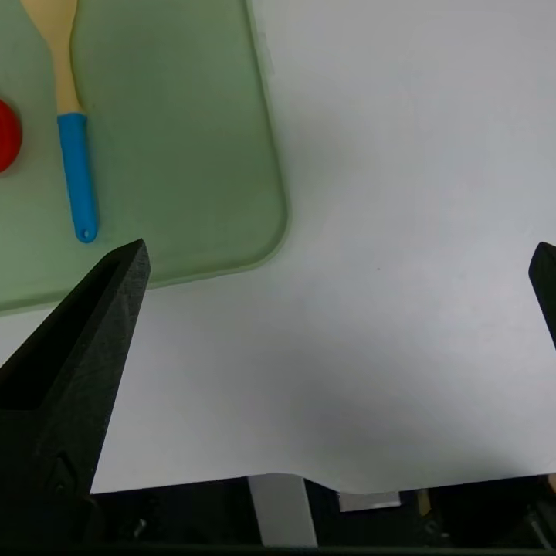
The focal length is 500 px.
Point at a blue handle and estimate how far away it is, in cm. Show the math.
Pixel: (72, 120)
Endpoints: (71, 112), (85, 242)
Apparent size = √((85 - 71)² + (242 - 112)²) = 131 px
Physical size ≈ 7.8 cm
Depth = focal length × physical size / apparent size = 500 × 7.8 / 131 = 29.8 cm
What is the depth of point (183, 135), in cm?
30.7
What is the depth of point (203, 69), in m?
0.299
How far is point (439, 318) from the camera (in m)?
0.314
